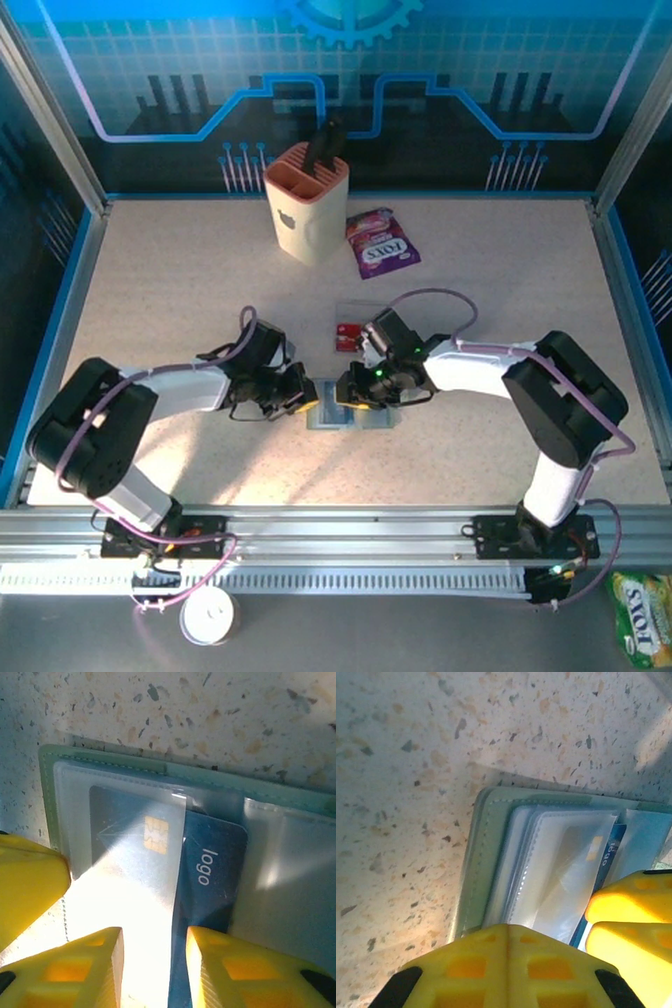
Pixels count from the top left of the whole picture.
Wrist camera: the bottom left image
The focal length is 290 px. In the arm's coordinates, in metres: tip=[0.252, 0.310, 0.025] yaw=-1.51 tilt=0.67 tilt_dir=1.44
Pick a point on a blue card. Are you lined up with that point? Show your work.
Blue card: at (212, 875)
Going straight down, the gripper lands at: (172, 925)
Error right in the picture ≈ 0.014 m
Error up in the picture ≈ 0.024 m
Picture right, in the arm's axes = (cos(yaw), sin(yaw)) = (cos(-1.51), sin(-1.51)) = (0.061, -0.998)
Picture up, in the arm's axes = (-sin(yaw), cos(yaw)) = (0.998, 0.061)
Move = error right × picture right + error up × picture up = 0.014 × (0.061, -0.998) + 0.024 × (0.998, 0.061) = (0.025, -0.013) m
Goal = tip + move = (0.252, 0.310) + (0.025, -0.013) = (0.277, 0.297) m
Length of the move = √(0.025² + (-0.013)²) = 0.028 m
Lined up (within 0.02 m)? 0.028 ≥ 0.02, so no
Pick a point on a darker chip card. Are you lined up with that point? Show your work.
Darker chip card: at (131, 835)
Going straight down, the gripper lands at: (172, 925)
Error right in the picture ≈ -0.017 m
Error up in the picture ≈ 0.029 m
Picture right, in the arm's axes = (cos(yaw), sin(yaw)) = (cos(-1.51), sin(-1.51)) = (0.061, -0.998)
Picture up, in the arm's axes = (-sin(yaw), cos(yaw)) = (0.998, 0.061)
Move = error right × picture right + error up × picture up = -0.017 × (0.061, -0.998) + 0.029 × (0.998, 0.061) = (0.028, 0.019) m
Goal = tip + move = (0.252, 0.310) + (0.028, 0.019) = (0.280, 0.329) m
Length of the move = √(0.028² + 0.019²) = 0.034 m
Lined up (within 0.02 m)? 0.034 ≥ 0.02, so no
